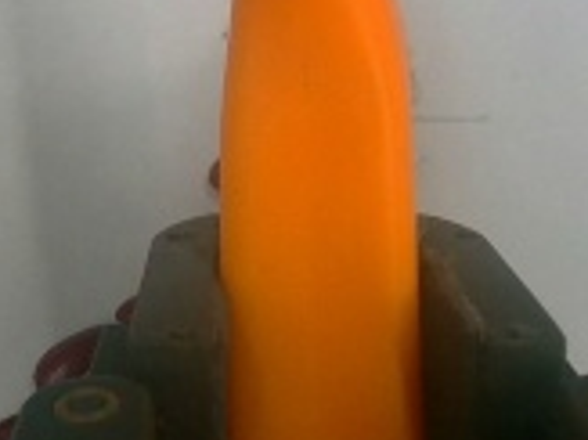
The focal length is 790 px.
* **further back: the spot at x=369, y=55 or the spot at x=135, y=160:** The spot at x=135, y=160
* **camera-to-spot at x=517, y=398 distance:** 7.7 centimetres
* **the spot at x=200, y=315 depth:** 7.9 centimetres
